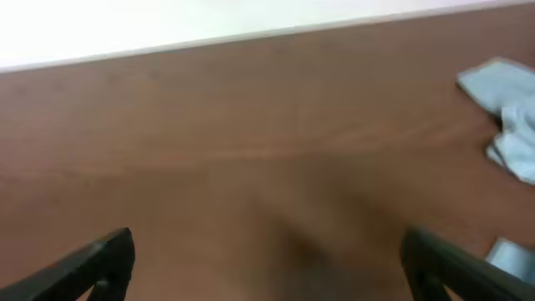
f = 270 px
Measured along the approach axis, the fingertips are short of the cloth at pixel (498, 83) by 289 millimeters.
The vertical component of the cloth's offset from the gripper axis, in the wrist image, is 4 millimeters up.
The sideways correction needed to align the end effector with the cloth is 306 millimeters right.
